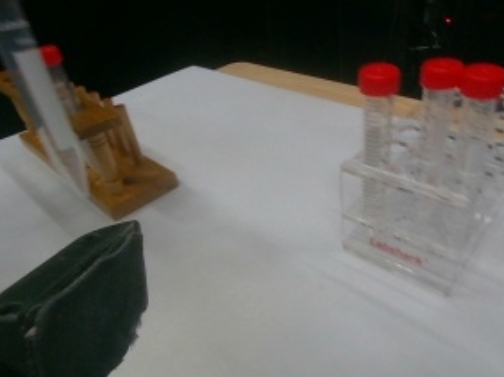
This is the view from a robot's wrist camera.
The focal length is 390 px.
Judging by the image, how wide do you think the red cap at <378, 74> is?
~0.8in
